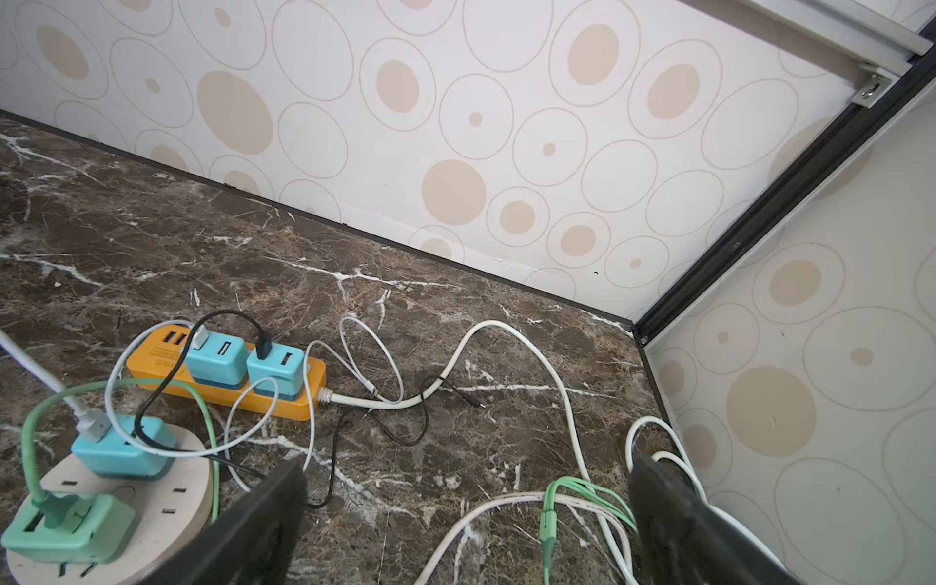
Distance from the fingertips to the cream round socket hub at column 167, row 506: 0.271m.
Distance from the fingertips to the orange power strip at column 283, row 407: 0.279m.
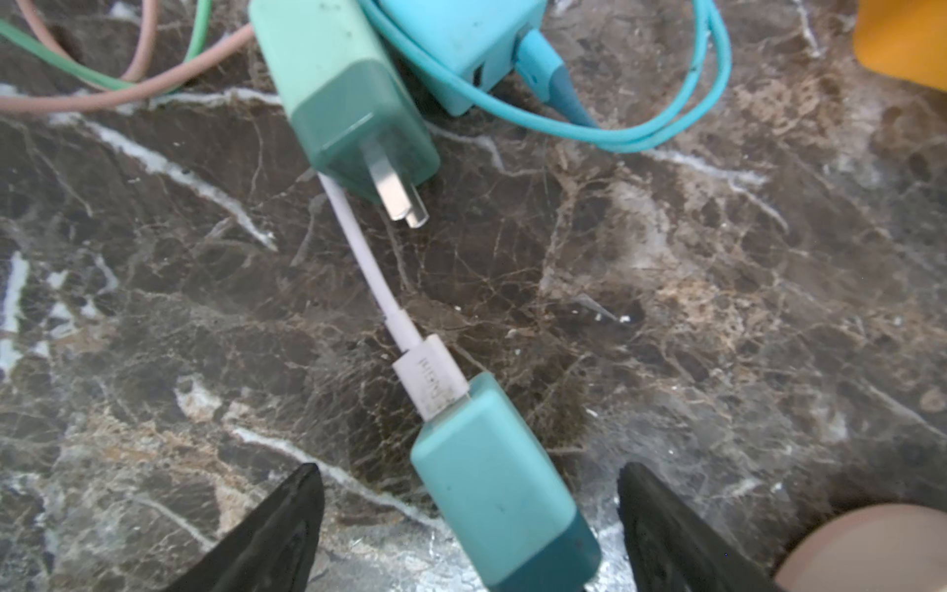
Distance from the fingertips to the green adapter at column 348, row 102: 0.098m.
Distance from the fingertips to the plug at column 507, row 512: 0.023m.
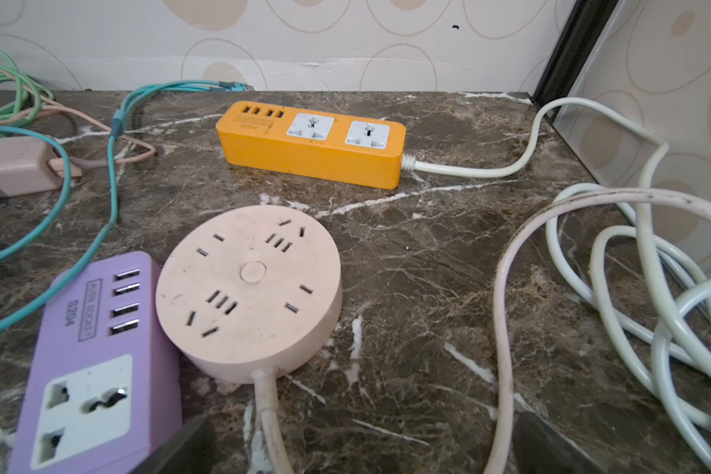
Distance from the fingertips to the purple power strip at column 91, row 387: 0.127m.
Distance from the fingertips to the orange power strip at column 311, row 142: 0.211m.
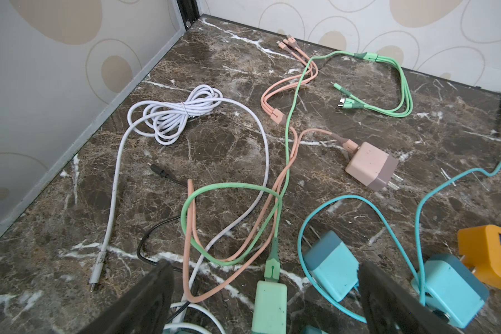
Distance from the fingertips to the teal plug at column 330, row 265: 0.110m.
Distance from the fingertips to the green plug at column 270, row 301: 0.079m.
